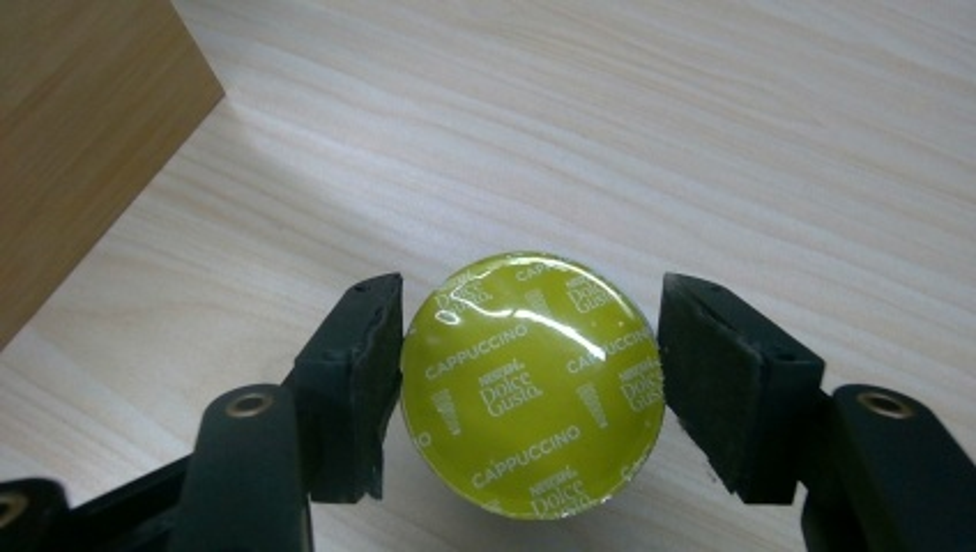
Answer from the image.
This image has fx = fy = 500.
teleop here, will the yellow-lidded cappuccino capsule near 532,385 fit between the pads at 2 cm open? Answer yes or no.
No
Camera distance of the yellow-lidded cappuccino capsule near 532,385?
8.4 cm
